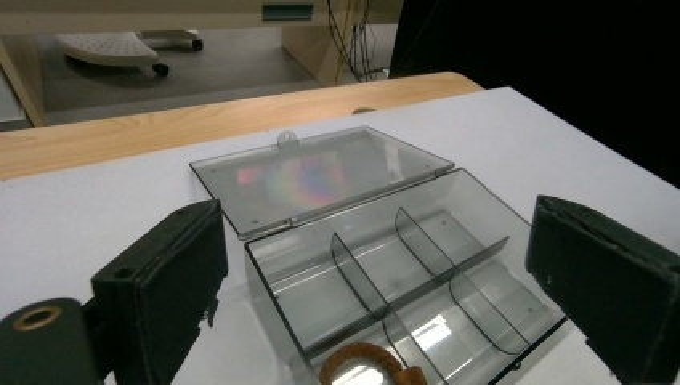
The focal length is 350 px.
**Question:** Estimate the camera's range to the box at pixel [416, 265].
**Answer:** 9.9 inches

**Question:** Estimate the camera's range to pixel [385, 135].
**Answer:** 13.6 inches

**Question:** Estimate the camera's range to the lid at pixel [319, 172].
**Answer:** 11.4 inches

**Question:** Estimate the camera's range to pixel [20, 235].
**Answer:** 8.6 inches

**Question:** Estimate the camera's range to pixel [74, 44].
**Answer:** 58.1 inches

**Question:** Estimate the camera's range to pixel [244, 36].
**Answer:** 83.8 inches

